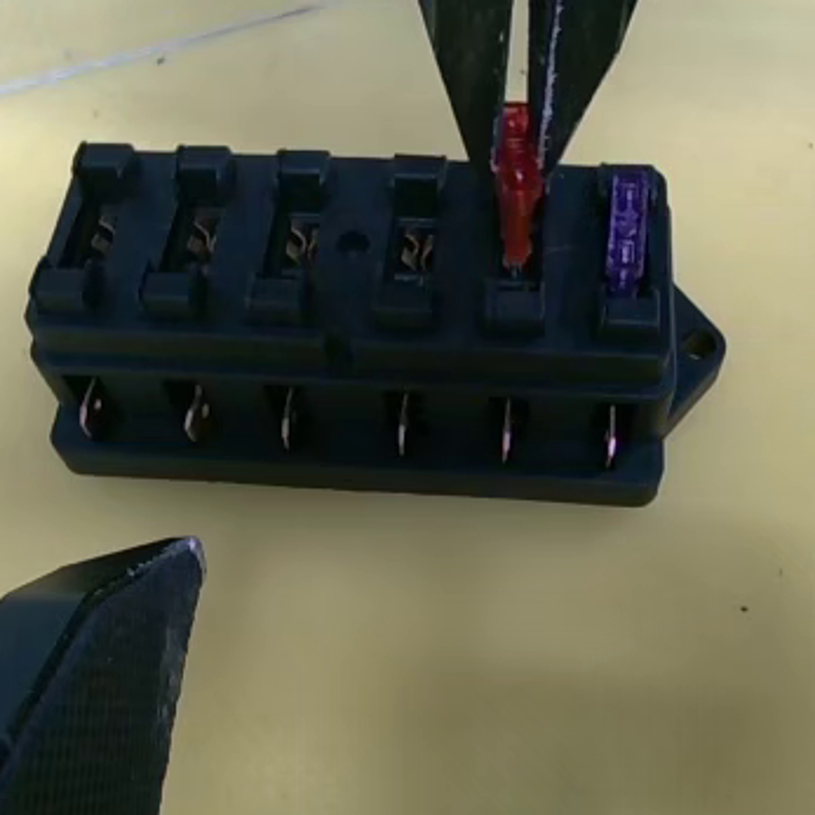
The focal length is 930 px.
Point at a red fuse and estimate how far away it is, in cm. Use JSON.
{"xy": [513, 177], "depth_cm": 11.2}
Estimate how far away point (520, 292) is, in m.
0.12
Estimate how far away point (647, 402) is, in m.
0.12
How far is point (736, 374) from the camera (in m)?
0.14
